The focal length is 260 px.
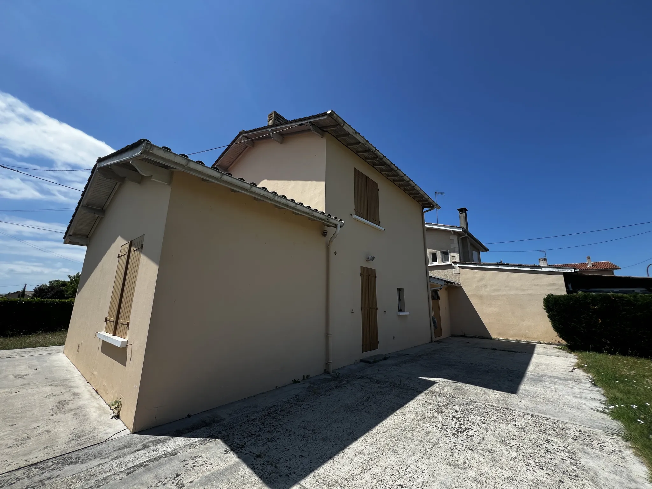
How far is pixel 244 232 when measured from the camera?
14.0 feet

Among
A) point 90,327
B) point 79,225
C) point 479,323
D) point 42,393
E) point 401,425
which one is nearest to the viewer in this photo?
point 401,425

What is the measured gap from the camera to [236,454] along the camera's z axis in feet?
8.23

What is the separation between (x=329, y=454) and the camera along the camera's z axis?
8.35 ft

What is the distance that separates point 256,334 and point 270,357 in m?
0.54

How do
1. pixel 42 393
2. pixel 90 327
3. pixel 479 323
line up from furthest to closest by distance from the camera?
pixel 479 323
pixel 90 327
pixel 42 393

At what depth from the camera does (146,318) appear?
318cm

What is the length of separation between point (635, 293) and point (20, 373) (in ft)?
52.4

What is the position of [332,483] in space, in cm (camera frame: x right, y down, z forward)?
(5, 197, 212)

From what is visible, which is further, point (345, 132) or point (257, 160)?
point (257, 160)

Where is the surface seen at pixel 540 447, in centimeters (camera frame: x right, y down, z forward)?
(223, 211, 267)

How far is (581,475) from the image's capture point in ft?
7.23

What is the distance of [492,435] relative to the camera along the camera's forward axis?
291 cm

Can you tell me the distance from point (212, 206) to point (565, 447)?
16.9 feet

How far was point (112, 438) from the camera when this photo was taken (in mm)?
2795

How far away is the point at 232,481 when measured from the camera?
2.11m

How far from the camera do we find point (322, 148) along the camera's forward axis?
6.43 metres

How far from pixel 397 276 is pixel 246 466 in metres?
7.06

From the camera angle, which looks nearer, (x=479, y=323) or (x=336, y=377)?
(x=336, y=377)

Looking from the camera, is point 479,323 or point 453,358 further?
point 479,323

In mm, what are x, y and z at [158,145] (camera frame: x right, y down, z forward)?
(-1945, -1141, 2971)

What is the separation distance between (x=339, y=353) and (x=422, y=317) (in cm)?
534

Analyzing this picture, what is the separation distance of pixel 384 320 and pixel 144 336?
20.1ft
